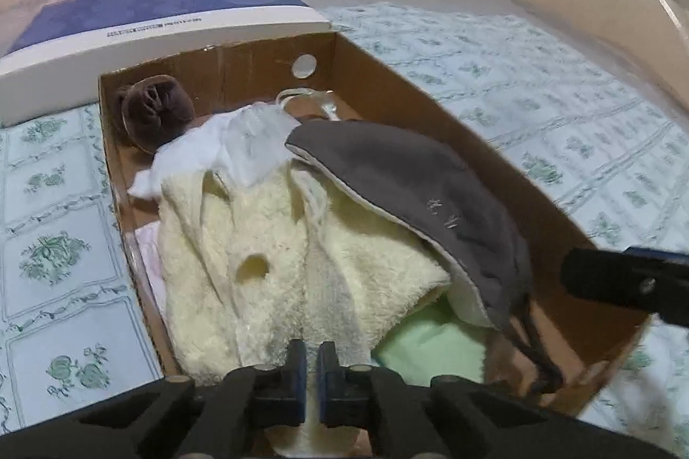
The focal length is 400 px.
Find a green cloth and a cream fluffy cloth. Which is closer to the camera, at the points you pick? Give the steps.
Green cloth: at (430, 343), depth: about 18.2 cm
Cream fluffy cloth: at (284, 258), depth: about 15.7 cm
Compare the depths: 15.7 < 18.2
Answer: cream fluffy cloth
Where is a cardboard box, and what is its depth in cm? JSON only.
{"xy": [81, 38], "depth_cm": 31.3}
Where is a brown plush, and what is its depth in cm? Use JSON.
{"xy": [155, 111], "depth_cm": 25.9}
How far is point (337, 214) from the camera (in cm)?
18.5
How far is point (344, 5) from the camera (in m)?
0.600
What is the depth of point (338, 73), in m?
0.350
